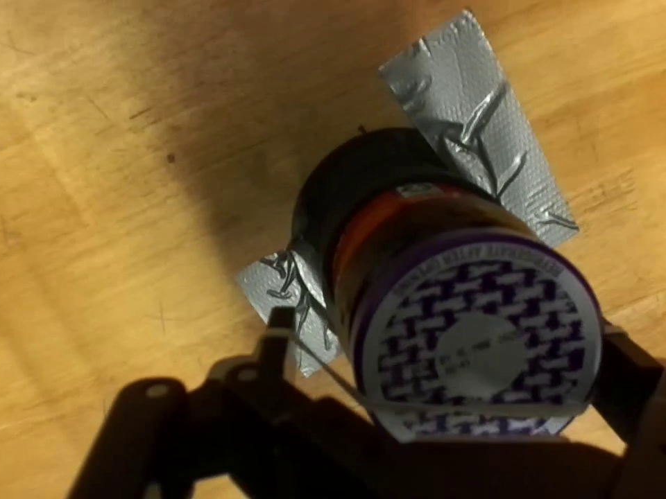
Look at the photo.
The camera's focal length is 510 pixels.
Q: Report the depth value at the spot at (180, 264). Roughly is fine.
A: Roughly 10 inches.
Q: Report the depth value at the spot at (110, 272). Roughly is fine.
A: Roughly 10 inches.
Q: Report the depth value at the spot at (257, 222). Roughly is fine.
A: Roughly 10 inches.
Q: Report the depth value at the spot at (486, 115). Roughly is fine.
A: Roughly 9 inches.
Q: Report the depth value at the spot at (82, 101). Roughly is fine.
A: Roughly 9 inches.
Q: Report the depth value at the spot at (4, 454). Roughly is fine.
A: Roughly 11 inches.
